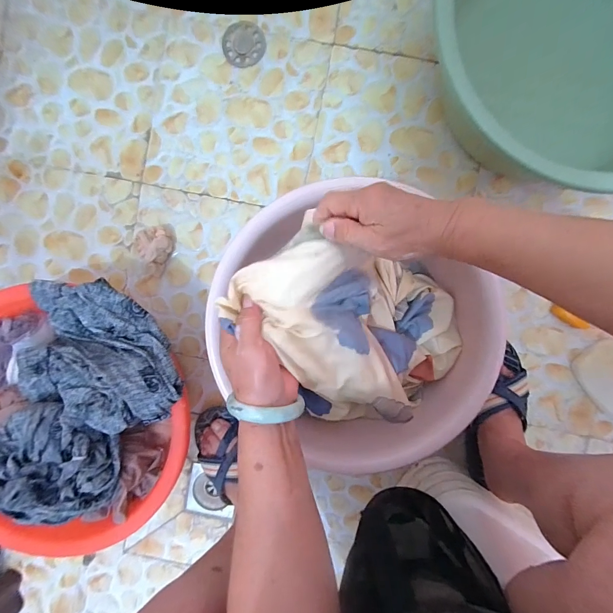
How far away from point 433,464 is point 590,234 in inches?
18.27

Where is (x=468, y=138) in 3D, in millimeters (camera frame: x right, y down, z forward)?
(274, -285, 536)

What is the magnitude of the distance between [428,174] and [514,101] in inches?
11.08

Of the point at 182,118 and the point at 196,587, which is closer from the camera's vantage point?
the point at 196,587

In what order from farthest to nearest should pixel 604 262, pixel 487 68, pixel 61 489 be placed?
pixel 487 68 > pixel 61 489 > pixel 604 262

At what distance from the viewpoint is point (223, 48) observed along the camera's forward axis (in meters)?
0.546

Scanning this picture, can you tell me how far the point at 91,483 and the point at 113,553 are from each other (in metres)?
0.321

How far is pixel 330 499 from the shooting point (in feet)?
1.921

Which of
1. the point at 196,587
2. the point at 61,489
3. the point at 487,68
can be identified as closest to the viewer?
the point at 196,587

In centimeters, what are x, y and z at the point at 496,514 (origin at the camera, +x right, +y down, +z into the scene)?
(27.3, 30.0, 45.4)

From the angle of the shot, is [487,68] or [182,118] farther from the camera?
[487,68]

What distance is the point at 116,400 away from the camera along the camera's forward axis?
1.260 ft

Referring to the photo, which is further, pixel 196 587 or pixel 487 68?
pixel 487 68

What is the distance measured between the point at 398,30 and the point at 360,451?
681 mm

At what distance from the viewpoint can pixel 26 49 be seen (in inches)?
21.83

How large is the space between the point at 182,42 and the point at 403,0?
0.379 metres

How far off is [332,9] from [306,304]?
54.4cm

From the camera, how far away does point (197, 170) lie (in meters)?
0.562

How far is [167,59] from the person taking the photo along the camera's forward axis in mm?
548

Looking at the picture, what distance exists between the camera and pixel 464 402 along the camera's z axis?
0.437 metres

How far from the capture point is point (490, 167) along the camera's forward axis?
1.773 ft

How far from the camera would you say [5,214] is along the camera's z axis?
22.42 inches

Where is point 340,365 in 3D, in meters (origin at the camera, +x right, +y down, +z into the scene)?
(0.037, 0.065, 0.349)
